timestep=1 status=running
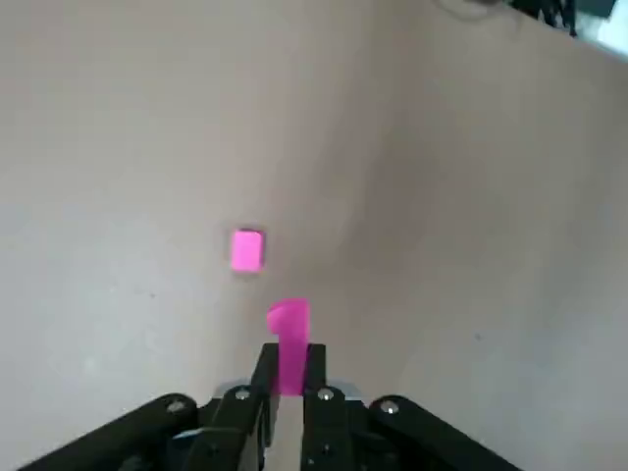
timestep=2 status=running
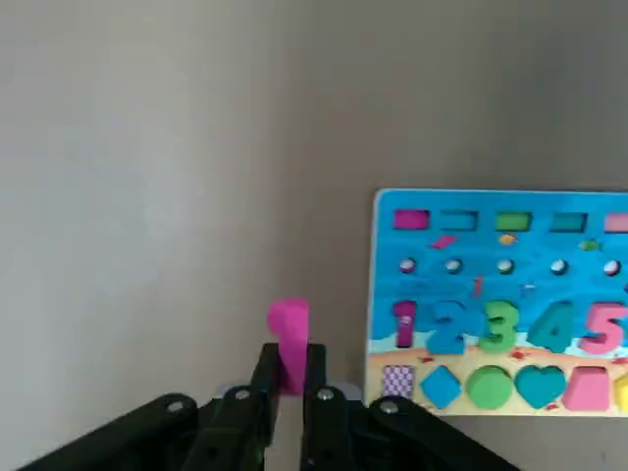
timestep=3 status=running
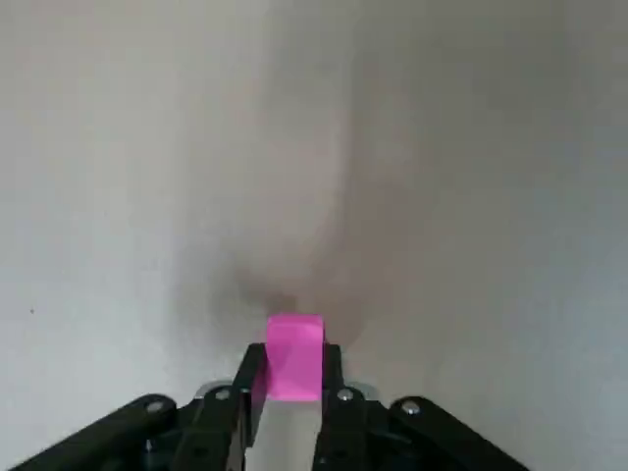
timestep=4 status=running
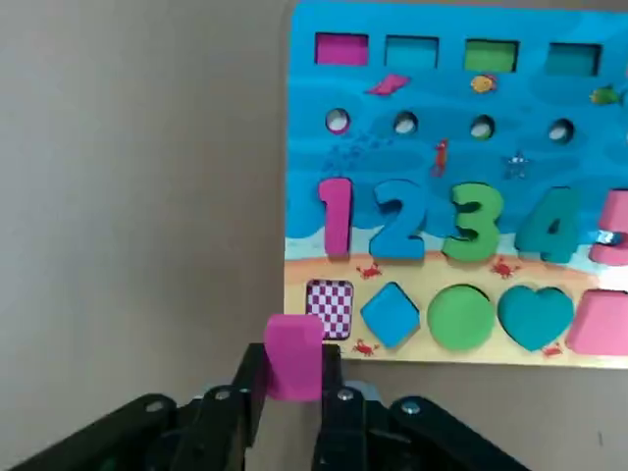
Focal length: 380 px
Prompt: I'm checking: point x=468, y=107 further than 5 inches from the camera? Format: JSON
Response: {"result": true}

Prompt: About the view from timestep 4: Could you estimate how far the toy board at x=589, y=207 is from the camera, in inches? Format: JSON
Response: {"result_in": 6.9}

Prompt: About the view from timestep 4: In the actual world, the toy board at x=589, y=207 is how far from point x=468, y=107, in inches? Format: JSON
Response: {"result_in": 2.9}

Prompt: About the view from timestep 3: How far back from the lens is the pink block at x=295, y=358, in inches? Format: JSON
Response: {"result_in": 5.8}

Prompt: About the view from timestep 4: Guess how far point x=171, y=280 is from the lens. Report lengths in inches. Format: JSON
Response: {"result_in": 8.1}

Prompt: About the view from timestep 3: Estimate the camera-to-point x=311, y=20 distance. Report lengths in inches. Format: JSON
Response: {"result_in": 6.1}

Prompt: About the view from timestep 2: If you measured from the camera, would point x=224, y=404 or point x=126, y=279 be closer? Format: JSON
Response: {"result": "point x=224, y=404"}

